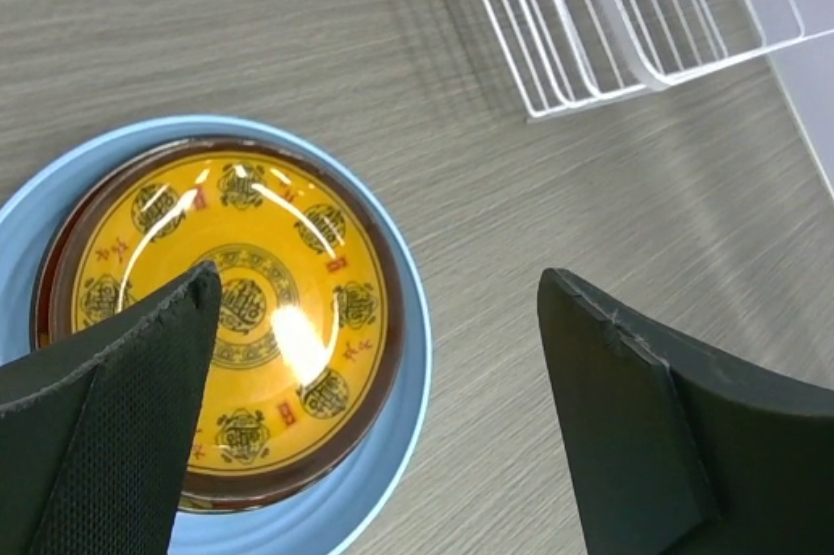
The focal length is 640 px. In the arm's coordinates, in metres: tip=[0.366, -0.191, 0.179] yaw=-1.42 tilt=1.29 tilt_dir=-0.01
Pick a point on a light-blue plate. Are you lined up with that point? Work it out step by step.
Light-blue plate: pixel (276, 542)
Going straight down, the gripper lands at: (207, 354)
Offset right in the image: about 0.033 m
Offset up in the image: about -0.075 m
Image right, in the arm's axes = (cos(yaw), sin(yaw)) = (cos(-1.42), sin(-1.42)) = (0.150, -0.989)
Image up, in the arm's axes = (-sin(yaw), cos(yaw)) = (0.989, 0.150)
Move = offset right * image right + offset up * image up = 0.033 * (0.150, -0.989) + (-0.075) * (0.989, 0.150) = (-0.069, -0.044) m
Goal = tip + move = (0.366, -0.191) + (-0.069, -0.044) = (0.297, -0.235) m
Distance to move = sqrt((-0.069)^2 + (-0.044)^2) = 0.082 m
Lined up (within 0.02 m)? 0.082 >= 0.02, so no
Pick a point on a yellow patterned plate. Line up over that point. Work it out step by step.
Yellow patterned plate: pixel (312, 317)
Going straight down, the gripper lands at: (207, 354)
Offset right in the image: about 0.042 m
Offset up in the image: about 0.018 m
Image right, in the arm's axes = (cos(yaw), sin(yaw)) = (cos(-1.42), sin(-1.42)) = (0.150, -0.989)
Image up, in the arm's axes = (-sin(yaw), cos(yaw)) = (0.989, 0.150)
Move = offset right * image right + offset up * image up = 0.042 * (0.150, -0.989) + 0.018 * (0.989, 0.150) = (0.024, -0.039) m
Goal = tip + move = (0.366, -0.191) + (0.024, -0.039) = (0.390, -0.230) m
Distance to move = sqrt(0.024^2 + (-0.039)^2) = 0.046 m
Lined up before moving (within 0.02 m)? 0.046 >= 0.02, so no
